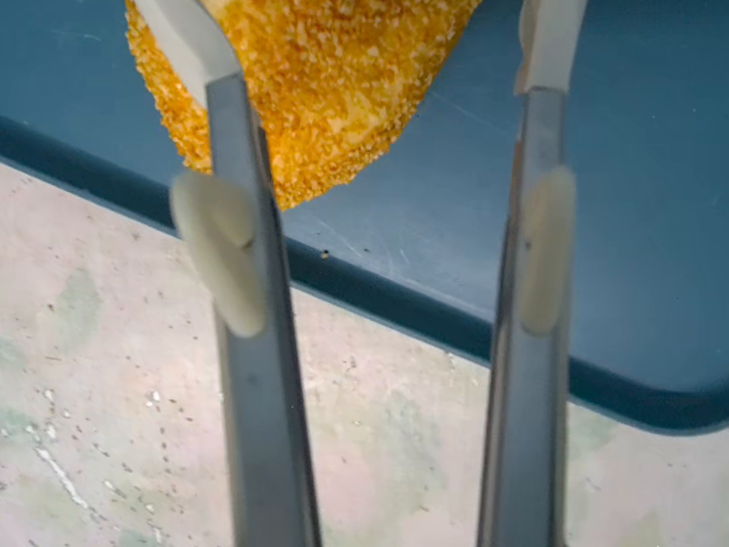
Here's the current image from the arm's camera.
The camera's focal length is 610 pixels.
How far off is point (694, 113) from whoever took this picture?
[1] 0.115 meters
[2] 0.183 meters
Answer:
[2]
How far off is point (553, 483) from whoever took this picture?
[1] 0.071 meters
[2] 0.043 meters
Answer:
[1]
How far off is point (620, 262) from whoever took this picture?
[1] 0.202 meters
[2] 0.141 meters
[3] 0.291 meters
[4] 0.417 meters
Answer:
[1]
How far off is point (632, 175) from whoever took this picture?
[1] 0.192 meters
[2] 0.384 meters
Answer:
[1]
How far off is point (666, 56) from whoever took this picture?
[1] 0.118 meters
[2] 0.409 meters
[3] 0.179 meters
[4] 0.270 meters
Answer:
[3]
